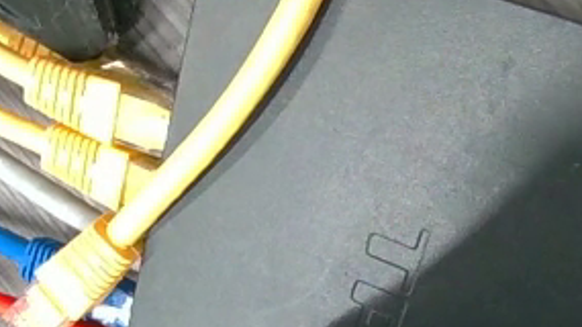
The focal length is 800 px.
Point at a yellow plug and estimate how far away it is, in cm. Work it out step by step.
Pixel: (111, 107)
Opposite edges: (89, 136), (104, 73)
Size in pixels = sqrt((104 - 89)^2 + (136 - 73)^2) = 65 px
Real size ≈ 1.3 cm
Depth = focal length * real size / size in pixels = 800 * 1.3 / 65 = 16.0 cm
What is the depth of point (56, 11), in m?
0.153
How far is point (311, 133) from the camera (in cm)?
14.1
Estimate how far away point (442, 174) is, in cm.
13.6
